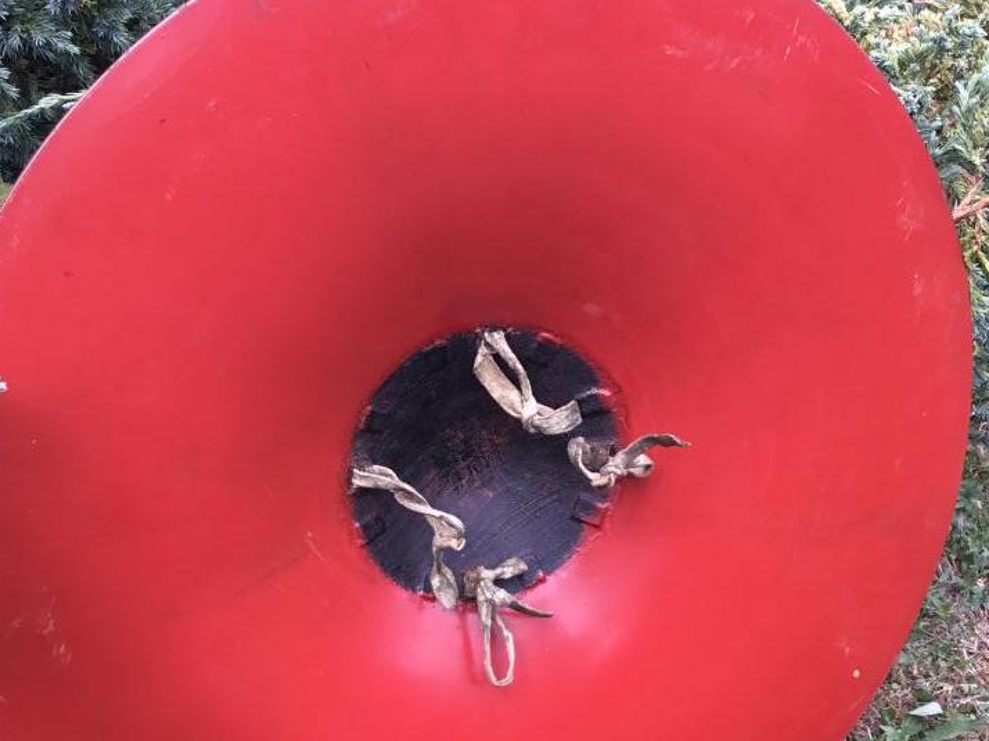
| width across the black center disc | 19.8 cm. |
| d(the black center disc located at <477, 460>, the red conical hat located at <273, 355>) | 23.8 cm. |
